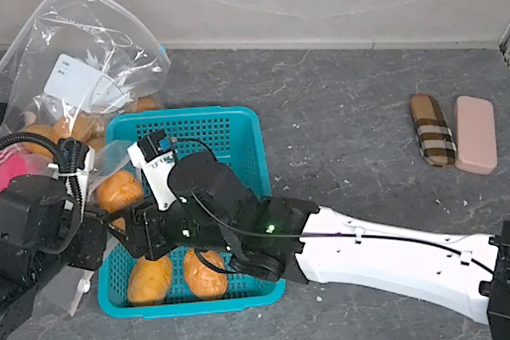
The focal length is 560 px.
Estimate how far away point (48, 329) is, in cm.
85.8
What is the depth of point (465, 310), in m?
0.484
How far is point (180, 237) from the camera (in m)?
0.663
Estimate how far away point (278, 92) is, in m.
1.163
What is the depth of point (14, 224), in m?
0.518
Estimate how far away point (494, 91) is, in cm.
116.3
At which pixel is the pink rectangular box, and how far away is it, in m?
(476, 153), 1.031 m
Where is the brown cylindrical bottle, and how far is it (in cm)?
(436, 138), 104.8 cm
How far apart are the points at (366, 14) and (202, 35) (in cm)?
35.6
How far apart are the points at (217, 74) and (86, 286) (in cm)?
58.0
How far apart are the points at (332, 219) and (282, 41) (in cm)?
73.5
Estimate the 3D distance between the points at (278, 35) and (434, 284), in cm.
81.7
